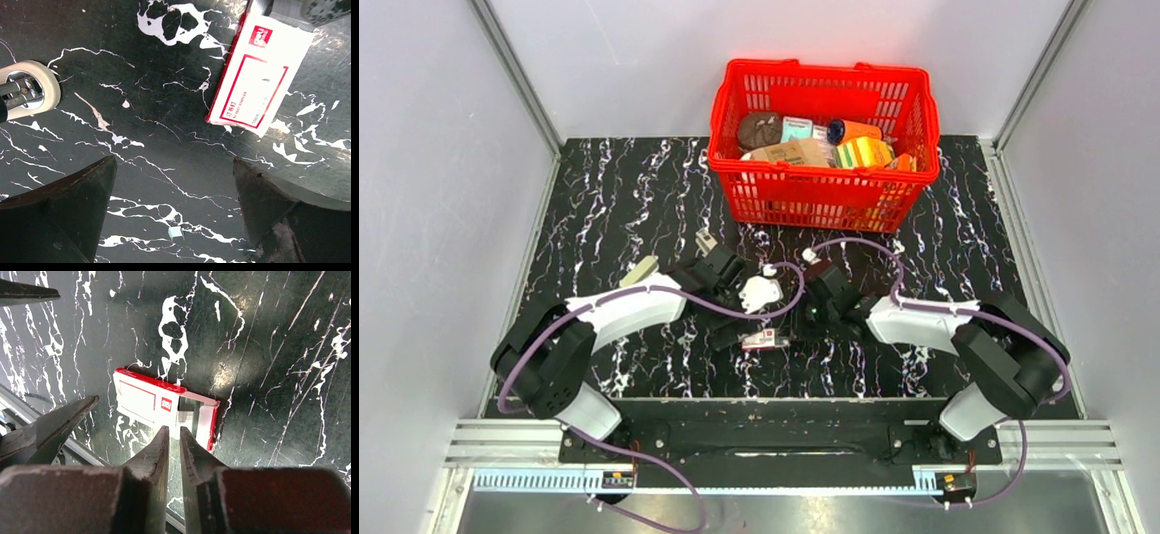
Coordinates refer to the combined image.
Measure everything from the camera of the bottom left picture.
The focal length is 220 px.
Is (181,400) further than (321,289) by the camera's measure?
Yes

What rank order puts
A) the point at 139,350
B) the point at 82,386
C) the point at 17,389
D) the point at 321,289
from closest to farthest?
the point at 321,289 → the point at 139,350 → the point at 82,386 → the point at 17,389

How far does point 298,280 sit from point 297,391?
55 millimetres

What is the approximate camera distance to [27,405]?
364 millimetres

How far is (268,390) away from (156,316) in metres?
0.09

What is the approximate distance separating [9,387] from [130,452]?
306mm

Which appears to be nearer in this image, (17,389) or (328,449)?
(328,449)

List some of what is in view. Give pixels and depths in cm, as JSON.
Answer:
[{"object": "white-and-red cardboard box", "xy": [144, 399], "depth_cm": 17.3}]

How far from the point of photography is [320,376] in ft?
0.36

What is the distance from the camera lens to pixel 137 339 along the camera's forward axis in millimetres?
169

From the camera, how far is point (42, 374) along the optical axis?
288 mm

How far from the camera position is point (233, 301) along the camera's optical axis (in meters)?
0.12

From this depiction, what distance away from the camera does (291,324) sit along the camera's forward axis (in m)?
0.11

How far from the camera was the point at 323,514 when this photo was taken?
2.9 centimetres

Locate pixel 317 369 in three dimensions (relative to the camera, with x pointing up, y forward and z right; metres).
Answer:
(0.018, 0.108, 0.071)

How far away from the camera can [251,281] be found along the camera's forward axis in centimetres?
11.0

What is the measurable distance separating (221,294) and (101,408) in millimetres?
170

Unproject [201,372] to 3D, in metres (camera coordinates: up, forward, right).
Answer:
(0.022, 0.147, 0.016)
